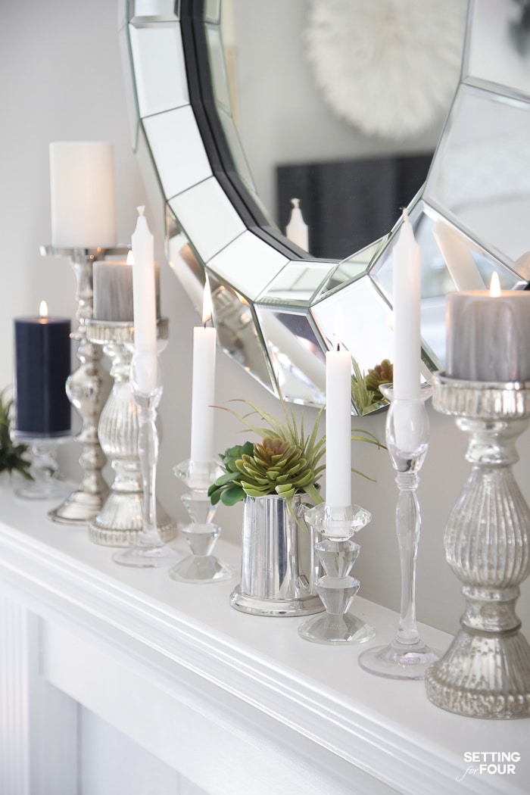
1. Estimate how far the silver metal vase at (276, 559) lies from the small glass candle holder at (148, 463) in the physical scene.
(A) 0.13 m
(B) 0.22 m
B
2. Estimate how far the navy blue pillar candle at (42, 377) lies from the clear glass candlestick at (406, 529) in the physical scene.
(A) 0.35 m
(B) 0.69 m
B
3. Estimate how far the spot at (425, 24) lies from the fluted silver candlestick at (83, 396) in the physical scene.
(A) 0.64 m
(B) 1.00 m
A
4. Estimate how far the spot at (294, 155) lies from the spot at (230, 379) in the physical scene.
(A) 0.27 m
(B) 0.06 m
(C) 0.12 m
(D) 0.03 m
A
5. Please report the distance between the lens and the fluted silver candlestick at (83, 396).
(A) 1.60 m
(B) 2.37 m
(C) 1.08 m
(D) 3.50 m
A
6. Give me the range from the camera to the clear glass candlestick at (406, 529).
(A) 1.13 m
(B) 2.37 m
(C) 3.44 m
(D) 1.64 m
A
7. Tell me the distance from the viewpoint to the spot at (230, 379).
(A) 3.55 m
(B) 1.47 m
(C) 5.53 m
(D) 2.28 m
B
